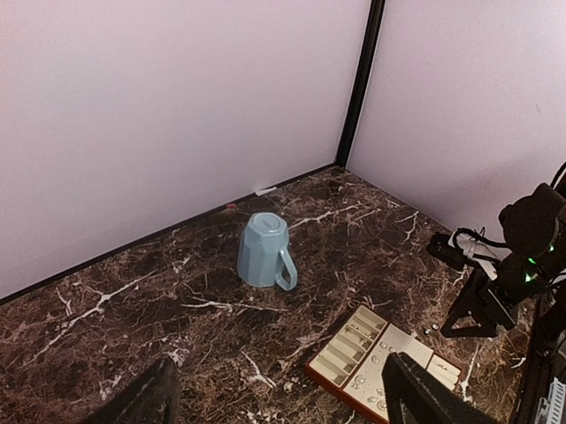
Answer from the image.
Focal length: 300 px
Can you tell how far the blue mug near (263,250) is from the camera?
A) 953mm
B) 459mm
B) 459mm
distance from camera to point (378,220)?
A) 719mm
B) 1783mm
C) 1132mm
A) 719mm
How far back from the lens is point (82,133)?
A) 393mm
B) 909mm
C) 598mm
A) 393mm
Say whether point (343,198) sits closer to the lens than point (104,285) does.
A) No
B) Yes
A) No
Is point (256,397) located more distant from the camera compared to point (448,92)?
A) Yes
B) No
B) No
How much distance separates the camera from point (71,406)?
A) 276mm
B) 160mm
A) 276mm
